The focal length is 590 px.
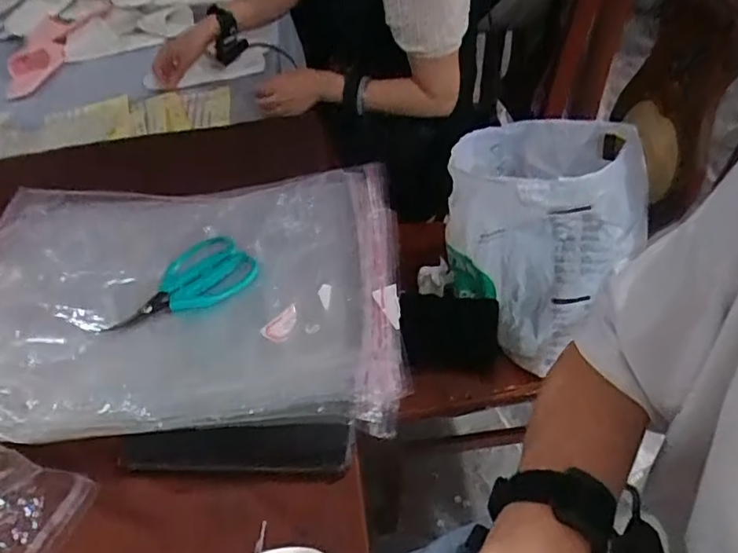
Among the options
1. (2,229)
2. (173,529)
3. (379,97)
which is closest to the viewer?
(173,529)

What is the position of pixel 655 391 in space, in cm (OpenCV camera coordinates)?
(17.0, 6.8, 34.8)

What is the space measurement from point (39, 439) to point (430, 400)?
20.58 inches

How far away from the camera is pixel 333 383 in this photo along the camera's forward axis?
40.5cm

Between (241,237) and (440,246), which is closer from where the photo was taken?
(241,237)

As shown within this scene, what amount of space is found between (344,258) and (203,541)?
0.260 m

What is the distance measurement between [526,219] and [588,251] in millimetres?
88

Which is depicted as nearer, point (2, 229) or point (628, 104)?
point (2, 229)

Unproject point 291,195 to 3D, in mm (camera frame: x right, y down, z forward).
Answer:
(-76, -79, 571)

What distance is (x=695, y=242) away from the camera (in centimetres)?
31.6

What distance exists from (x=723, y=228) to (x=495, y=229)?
0.505 meters

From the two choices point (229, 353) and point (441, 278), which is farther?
point (441, 278)

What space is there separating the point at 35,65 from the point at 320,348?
1.485 meters

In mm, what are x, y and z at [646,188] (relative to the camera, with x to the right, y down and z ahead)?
(355, -112, 748)

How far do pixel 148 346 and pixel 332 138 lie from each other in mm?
547

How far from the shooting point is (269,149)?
0.854 m

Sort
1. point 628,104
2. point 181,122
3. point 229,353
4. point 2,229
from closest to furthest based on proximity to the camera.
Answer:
point 229,353, point 2,229, point 628,104, point 181,122

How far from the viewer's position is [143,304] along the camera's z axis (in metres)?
0.527

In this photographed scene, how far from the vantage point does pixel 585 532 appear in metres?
0.290

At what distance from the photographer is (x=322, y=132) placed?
2.960 ft

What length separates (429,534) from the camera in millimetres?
1176

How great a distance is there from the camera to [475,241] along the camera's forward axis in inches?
31.78

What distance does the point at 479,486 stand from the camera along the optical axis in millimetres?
1199
